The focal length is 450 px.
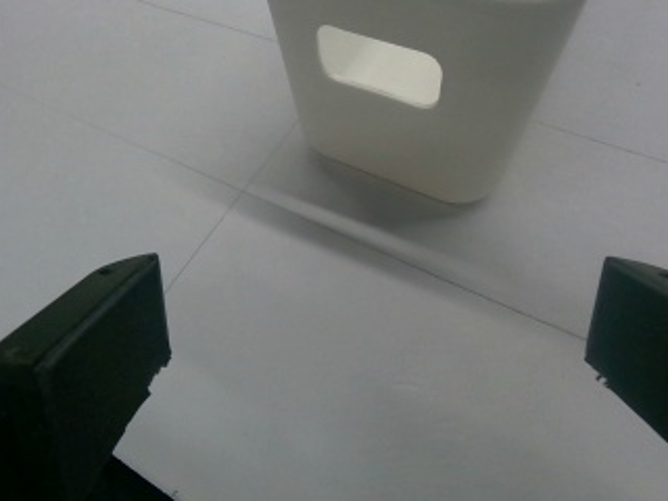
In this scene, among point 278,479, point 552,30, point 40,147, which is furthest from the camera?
point 40,147

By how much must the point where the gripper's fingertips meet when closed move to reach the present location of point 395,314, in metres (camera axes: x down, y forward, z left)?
(0.016, 0.058, -0.015)

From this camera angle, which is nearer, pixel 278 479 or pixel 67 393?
pixel 67 393

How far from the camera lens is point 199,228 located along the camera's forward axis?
0.194m

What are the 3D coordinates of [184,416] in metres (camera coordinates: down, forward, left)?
(0.058, 0.157, 0.052)

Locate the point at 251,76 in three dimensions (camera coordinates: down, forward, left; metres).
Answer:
(-0.091, 0.237, 0.043)

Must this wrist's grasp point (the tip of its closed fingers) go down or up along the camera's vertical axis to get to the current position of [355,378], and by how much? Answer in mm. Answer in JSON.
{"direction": "down", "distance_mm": 37}

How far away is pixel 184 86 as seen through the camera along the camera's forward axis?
0.775 feet

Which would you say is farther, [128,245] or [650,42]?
[650,42]

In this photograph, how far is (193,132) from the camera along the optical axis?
22.0 cm

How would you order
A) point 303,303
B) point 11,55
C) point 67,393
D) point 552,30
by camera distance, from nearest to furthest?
point 67,393
point 552,30
point 303,303
point 11,55

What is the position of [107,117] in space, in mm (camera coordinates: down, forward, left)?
(-68, 230, 116)

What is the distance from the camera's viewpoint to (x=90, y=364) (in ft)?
0.217

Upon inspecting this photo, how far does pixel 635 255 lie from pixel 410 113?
0.354 feet

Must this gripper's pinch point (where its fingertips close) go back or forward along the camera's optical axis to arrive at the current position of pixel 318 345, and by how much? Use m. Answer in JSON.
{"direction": "forward", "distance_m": 0.054}

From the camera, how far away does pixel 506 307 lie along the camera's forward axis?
170 mm

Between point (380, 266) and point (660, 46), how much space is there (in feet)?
0.635

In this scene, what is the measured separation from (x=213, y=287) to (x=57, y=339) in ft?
0.391

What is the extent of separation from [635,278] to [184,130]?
0.200 meters

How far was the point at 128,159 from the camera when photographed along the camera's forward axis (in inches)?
8.47

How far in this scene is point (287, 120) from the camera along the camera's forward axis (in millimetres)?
220

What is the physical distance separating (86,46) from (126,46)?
0.024 meters

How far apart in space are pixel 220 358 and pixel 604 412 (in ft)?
0.439

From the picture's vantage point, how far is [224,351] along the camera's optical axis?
167 millimetres

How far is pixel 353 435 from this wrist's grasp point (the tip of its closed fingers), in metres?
0.066

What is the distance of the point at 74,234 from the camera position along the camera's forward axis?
0.197 meters

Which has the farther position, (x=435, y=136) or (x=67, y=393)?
(x=435, y=136)
